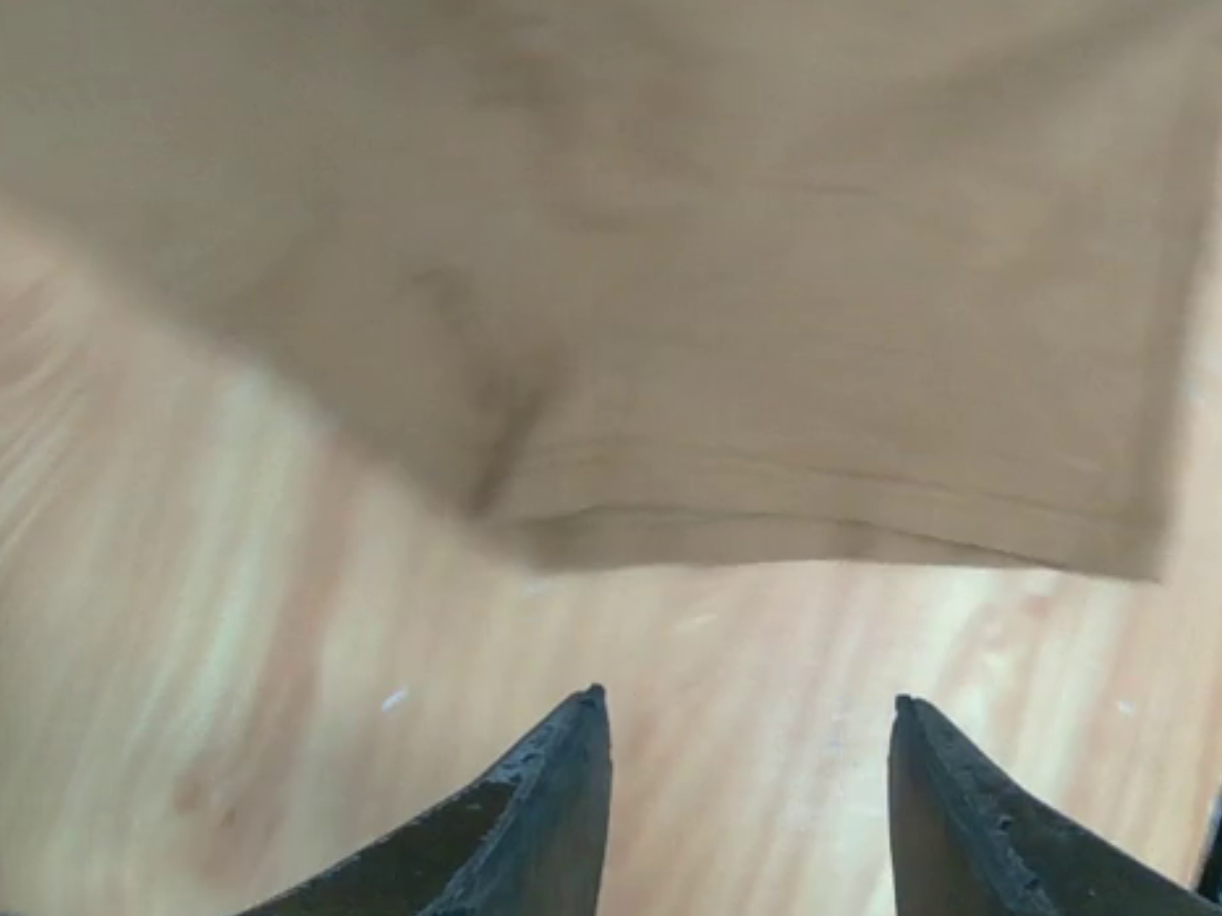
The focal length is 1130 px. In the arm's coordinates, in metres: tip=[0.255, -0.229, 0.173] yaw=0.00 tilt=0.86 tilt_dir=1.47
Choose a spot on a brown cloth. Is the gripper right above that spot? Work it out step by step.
Brown cloth: pixel (702, 234)
Going straight down, the gripper lands at: (675, 628)
Gap right in the picture ≈ 0.005 m
Gap up in the picture ≈ 0.107 m
Picture right, in the arm's axes = (cos(yaw), sin(yaw)) = (cos(0.00), sin(0.00)) = (1.000, 0.000)
Picture up, in the arm's axes = (-sin(yaw), cos(yaw)) = (0.000, 1.000)
Move = gap right · picture right + gap up · picture up = 0.005 · (1.000, 0.000) + 0.107 · (0.000, 1.000) = (0.005, 0.107) m
New position = tip + move = (0.255, -0.229) + (0.005, 0.107) = (0.260, -0.122) m
Distance to move = √(0.005² + 0.107²) = 0.107 m
Lined up (within 0.02 m)? 0.107 ≥ 0.02, so no
